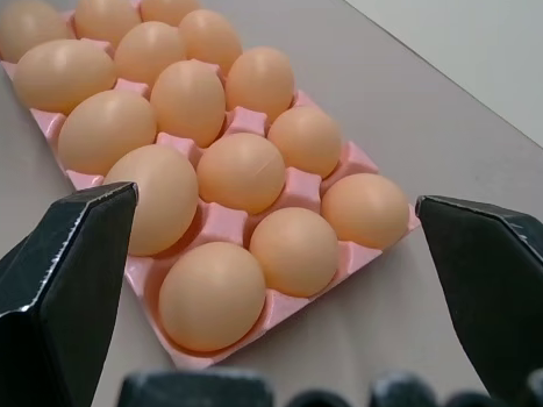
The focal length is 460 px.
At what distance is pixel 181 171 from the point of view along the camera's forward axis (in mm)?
192

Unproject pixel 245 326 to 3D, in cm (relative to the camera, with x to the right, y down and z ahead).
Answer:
(-1.0, 4.6, 17.6)

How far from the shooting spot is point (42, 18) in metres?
0.26

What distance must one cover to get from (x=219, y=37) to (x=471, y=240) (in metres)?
0.23

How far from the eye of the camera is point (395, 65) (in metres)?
0.37

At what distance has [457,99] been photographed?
355 millimetres

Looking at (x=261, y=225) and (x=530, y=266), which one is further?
(x=261, y=225)

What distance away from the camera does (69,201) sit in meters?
0.07

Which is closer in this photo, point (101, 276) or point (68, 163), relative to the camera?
point (101, 276)

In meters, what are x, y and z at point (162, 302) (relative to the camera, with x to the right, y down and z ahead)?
(-0.042, 0.038, 0.176)

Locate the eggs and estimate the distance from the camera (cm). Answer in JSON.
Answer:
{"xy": [188, 100], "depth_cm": 22.8}

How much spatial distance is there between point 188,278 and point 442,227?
10.4 centimetres

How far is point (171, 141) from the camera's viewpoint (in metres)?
0.22

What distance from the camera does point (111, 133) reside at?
0.20m

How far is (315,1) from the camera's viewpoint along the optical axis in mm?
416

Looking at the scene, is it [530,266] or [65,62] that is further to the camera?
[65,62]

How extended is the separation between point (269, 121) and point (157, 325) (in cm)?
13.0

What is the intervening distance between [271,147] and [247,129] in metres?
0.03
